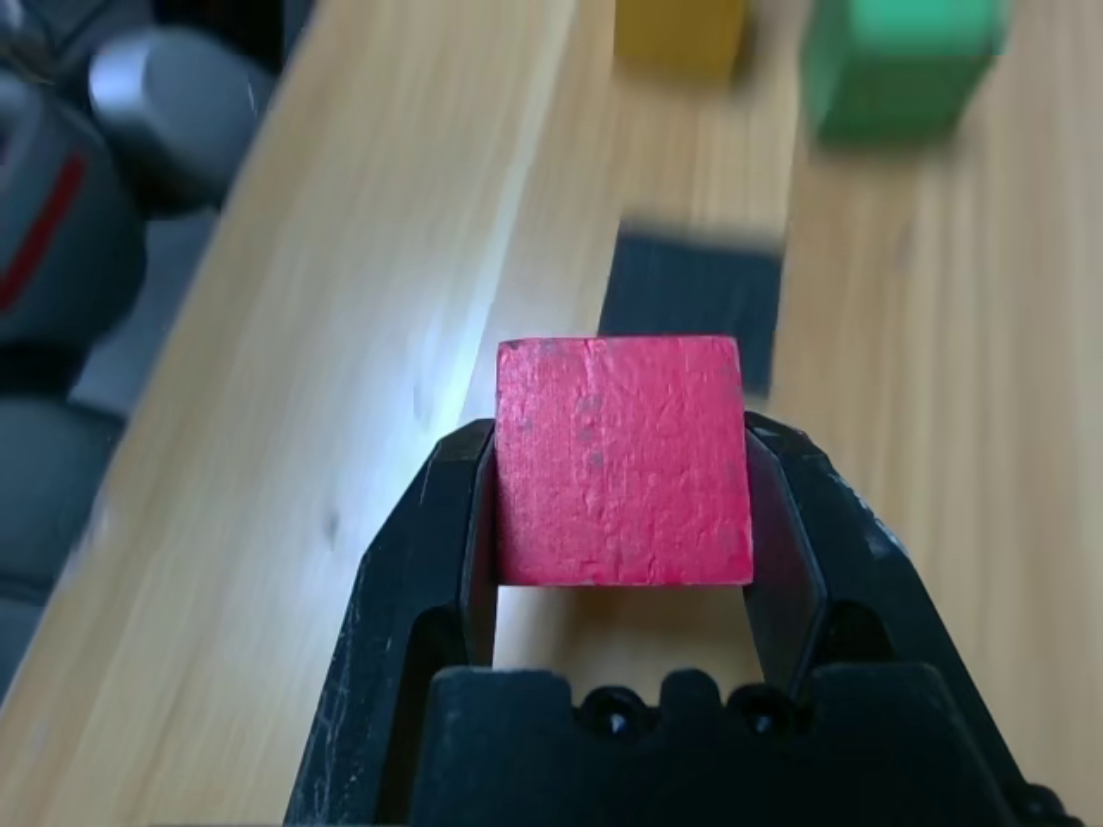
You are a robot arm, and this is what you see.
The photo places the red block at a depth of 0.11 metres.
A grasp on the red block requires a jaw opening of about 0.04 metres.
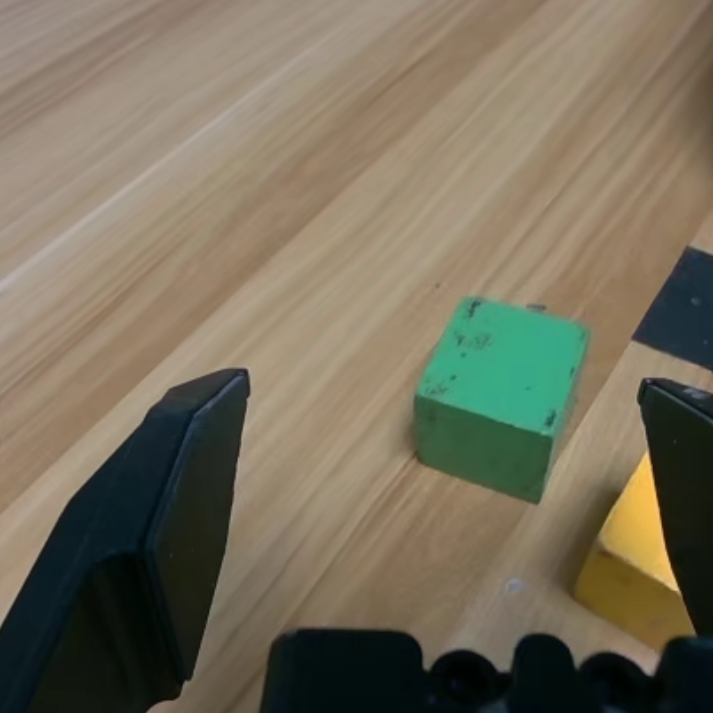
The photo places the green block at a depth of 0.19 metres.
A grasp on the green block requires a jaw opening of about 0.04 metres.
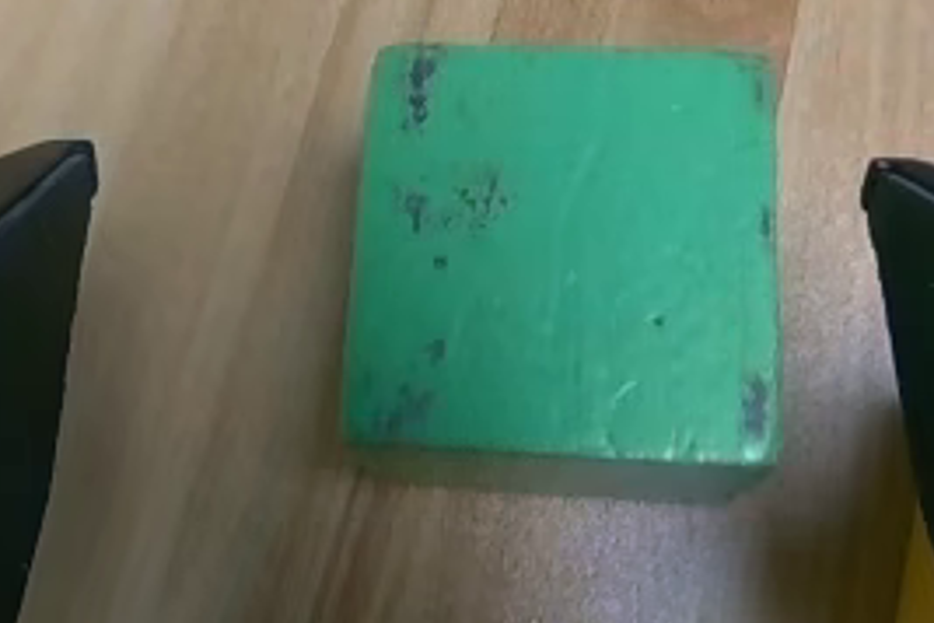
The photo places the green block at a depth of 0.13 metres.
